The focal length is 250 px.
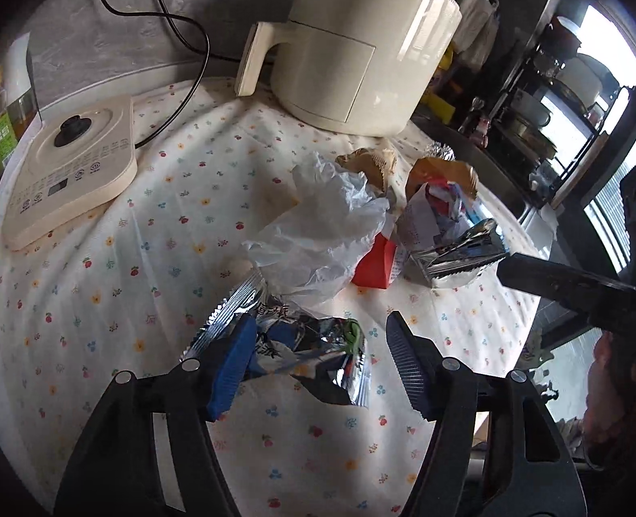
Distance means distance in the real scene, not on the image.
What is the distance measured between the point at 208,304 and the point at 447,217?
0.18 meters

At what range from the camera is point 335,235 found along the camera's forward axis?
0.503 ft

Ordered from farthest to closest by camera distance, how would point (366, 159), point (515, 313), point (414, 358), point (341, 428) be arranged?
point (515, 313), point (366, 159), point (341, 428), point (414, 358)

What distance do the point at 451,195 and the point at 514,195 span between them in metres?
0.54

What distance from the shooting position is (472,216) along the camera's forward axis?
6.30 inches

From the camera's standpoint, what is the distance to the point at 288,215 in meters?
0.17

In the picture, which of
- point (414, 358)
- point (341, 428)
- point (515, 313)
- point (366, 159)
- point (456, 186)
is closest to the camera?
point (414, 358)

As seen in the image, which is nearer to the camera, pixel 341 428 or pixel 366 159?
pixel 341 428

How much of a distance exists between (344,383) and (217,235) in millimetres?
133

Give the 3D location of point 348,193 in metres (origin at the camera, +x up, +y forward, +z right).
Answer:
(0.043, 0.159, 0.020)

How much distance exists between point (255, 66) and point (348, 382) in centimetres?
33.8

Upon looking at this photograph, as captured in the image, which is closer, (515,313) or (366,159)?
(366,159)

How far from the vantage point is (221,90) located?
0.944ft

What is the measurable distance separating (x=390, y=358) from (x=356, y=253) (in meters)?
0.08

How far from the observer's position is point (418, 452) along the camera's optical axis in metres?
0.12

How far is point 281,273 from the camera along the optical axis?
0.456ft

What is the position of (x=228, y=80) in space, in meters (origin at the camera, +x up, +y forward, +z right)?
(0.280, 0.299, -0.143)

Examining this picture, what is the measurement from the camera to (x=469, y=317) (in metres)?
0.20

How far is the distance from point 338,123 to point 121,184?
0.823 feet

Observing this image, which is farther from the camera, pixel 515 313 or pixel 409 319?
pixel 515 313

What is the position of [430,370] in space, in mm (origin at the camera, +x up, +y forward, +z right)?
(-38, 72, 38)

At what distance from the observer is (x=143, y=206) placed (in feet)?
0.54

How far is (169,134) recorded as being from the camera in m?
0.21
